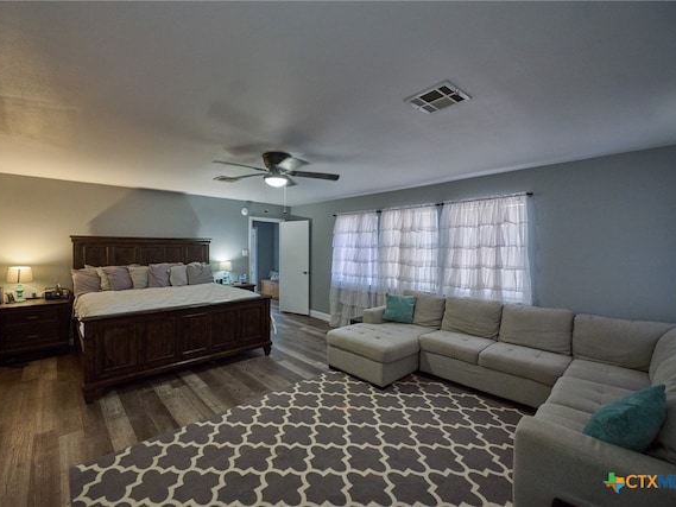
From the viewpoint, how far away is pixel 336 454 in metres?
2.17

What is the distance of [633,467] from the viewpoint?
135 centimetres

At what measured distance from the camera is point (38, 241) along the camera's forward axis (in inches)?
158

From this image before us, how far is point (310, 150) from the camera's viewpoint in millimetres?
2981

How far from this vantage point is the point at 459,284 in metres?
4.22

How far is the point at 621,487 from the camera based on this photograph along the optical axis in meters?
1.34

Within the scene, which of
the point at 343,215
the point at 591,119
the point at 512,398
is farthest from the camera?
the point at 343,215

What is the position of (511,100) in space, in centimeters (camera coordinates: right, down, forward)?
(115, -103, 205)

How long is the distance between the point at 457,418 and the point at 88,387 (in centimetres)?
345

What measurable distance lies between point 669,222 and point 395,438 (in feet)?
10.5

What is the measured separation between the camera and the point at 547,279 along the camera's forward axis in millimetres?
3575

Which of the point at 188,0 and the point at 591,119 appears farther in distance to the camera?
the point at 591,119

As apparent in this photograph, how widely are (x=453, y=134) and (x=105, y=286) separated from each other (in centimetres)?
489

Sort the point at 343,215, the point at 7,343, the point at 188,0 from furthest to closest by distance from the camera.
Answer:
the point at 343,215 → the point at 7,343 → the point at 188,0

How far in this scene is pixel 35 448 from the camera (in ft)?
6.82

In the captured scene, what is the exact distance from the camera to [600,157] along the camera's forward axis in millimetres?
3244

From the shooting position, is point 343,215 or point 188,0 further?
point 343,215

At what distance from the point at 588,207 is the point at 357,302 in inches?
137

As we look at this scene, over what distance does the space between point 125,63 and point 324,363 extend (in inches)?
138

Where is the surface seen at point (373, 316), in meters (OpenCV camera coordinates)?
(0.46, 0.86, 4.07)

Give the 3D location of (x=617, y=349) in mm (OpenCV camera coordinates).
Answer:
(2494, 864, 2791)

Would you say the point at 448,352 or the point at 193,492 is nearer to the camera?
the point at 193,492

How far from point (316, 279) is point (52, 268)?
14.2ft
